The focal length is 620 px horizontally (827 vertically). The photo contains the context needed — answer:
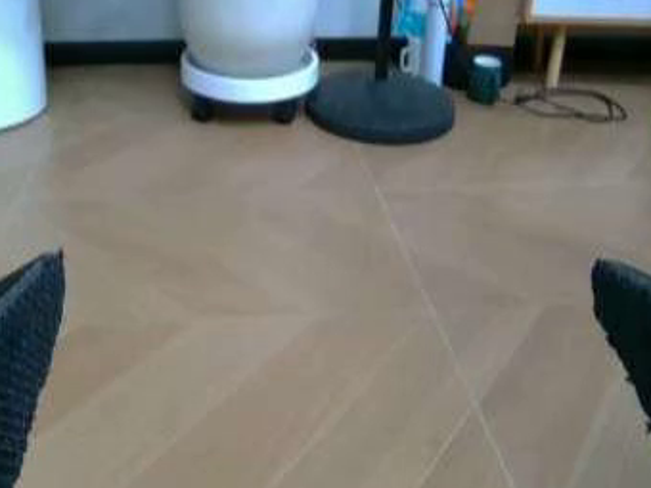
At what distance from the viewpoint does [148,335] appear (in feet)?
3.19

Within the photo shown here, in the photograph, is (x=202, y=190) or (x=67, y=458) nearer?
(x=67, y=458)

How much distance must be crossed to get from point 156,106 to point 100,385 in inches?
39.65

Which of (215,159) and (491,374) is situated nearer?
(491,374)

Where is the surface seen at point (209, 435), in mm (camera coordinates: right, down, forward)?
(-157, 193, 823)

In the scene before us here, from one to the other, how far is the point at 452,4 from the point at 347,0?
1.197ft

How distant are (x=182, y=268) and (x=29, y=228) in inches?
13.56

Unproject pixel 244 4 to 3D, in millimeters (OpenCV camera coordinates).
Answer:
(-206, -445, 1544)

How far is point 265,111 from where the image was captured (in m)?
1.76

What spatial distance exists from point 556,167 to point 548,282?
0.47m

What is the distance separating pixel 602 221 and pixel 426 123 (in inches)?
18.46

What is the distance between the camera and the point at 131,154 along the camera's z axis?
1.50m

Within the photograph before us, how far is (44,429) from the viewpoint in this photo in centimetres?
80.1

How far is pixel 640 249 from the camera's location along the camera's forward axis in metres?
1.28

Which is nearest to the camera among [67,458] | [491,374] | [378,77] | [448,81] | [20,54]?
[67,458]

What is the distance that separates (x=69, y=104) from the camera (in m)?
1.75

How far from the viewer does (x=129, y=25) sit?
2.03 m

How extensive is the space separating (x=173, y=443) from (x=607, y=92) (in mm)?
1711

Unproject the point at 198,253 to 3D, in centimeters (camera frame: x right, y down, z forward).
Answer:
(-24.5, 1.4, 117.2)

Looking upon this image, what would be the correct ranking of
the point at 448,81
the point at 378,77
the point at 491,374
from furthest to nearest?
the point at 448,81 > the point at 378,77 > the point at 491,374

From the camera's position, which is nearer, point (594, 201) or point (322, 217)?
point (322, 217)

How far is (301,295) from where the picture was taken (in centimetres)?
108.9

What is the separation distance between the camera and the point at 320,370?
37.11 inches
